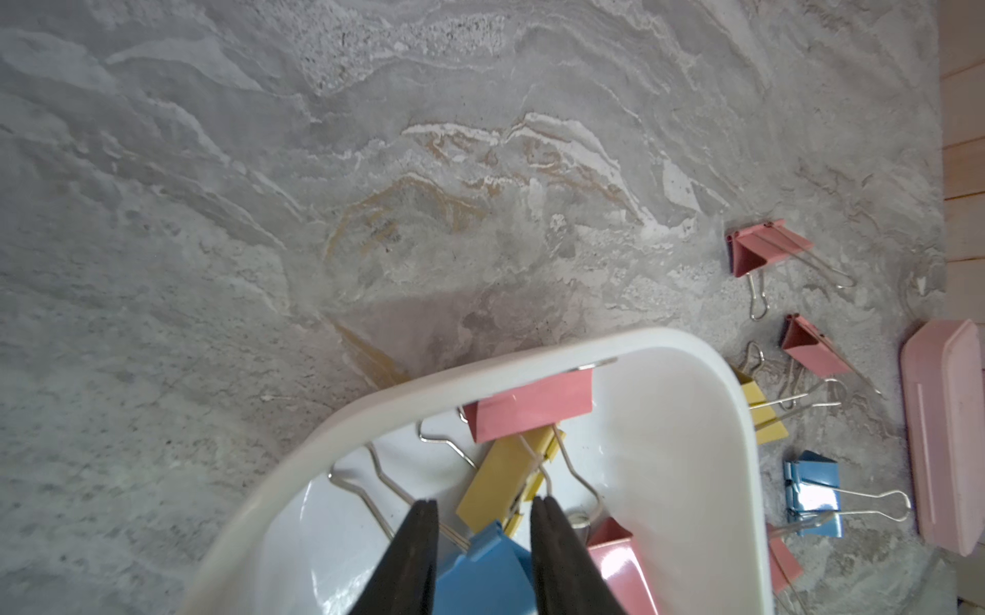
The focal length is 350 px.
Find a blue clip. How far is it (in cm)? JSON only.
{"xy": [467, 586], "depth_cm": 11.4}
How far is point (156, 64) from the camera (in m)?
0.100
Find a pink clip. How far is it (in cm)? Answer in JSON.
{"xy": [610, 543], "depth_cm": 15.6}
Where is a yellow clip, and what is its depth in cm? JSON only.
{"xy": [504, 483], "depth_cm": 13.3}
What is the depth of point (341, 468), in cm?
12.2
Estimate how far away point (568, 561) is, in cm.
6.8
